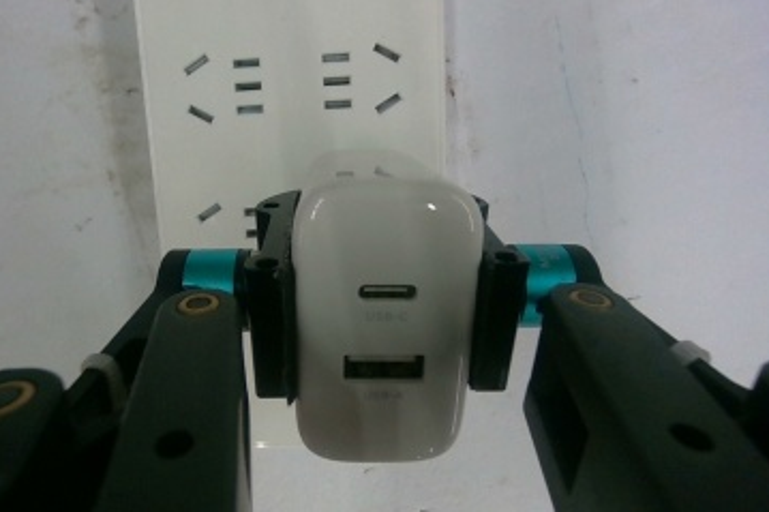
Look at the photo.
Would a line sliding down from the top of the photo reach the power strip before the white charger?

yes

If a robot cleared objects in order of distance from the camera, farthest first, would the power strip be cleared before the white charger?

yes

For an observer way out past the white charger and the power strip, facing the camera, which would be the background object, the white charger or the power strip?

the white charger

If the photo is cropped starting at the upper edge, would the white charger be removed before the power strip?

no

